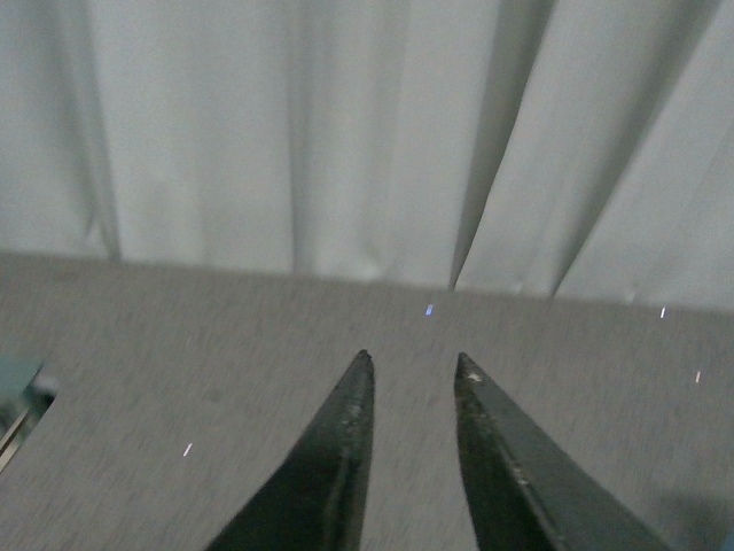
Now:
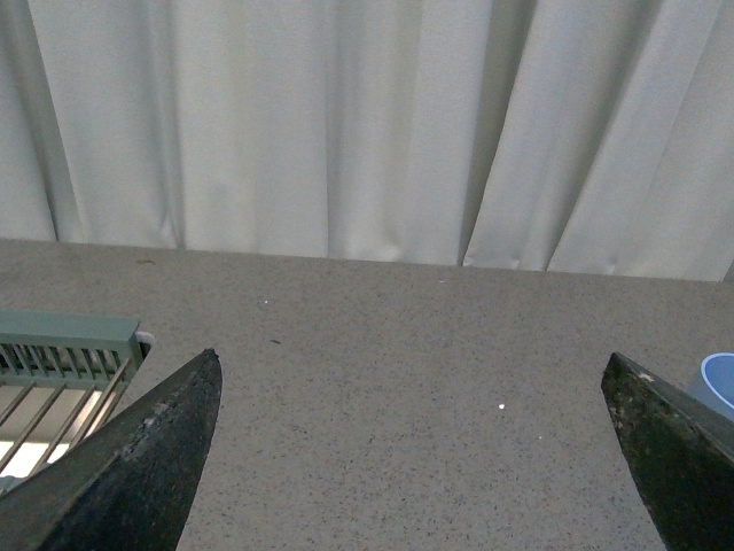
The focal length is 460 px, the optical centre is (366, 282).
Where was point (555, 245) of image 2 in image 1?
[567, 267]
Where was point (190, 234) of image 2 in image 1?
[124, 242]
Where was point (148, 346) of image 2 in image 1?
[51, 398]
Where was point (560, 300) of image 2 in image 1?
[571, 337]
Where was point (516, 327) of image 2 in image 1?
[519, 376]
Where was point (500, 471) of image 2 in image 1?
out of view
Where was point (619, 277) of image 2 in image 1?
[639, 305]
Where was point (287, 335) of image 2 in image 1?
[231, 386]
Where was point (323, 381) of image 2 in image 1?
[271, 458]
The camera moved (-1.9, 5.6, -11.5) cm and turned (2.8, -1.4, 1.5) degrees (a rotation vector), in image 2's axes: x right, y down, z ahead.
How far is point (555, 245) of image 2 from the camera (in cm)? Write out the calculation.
Match in image 1: (567, 267)
Lens distortion: small
Without the rotation = (567, 267) rotated by (-2.8, 1.4, -1.5) degrees = (580, 284)
Parallax in y = 284 - 245 = 39 px
Pixels from centre = 284 - 282 = 2 px
Depth = (focal length * move down - pixels from centre * move ahead) / parallax = (460 * 5.6 - 2 * (-11.5)) / 39 = (2576 - (-23)) / 39 = 2599 / 39 = 66.6 cm
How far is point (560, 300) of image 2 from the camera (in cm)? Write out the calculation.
Match in image 1: (571, 337)
Lens distortion: small
Without the rotation = (571, 337) rotated by (-2.8, 1.4, -1.5) degrees = (588, 355)
Parallax in y = 355 - 300 = 55 px
Pixels from centre = 355 - 282 = 73 px
Depth = (focal length * move down - pixels from centre * move ahead) / parallax = (460 * 5.6 - 73 * (-11.5)) / 55 = (2576 - (-839.5)) / 55 = 3415.5 / 55 = 62.1 cm
